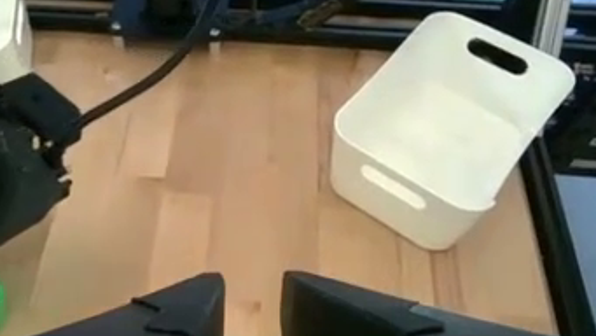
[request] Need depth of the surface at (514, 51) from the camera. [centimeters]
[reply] about 62.2 cm
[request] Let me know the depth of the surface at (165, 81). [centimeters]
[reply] about 65.2 cm
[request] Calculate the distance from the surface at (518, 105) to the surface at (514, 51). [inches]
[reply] about 2.2 in
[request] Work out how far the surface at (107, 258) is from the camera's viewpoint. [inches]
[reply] about 19.4 in
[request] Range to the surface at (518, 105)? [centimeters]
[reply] about 61.8 cm
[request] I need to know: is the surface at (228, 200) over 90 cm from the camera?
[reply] no
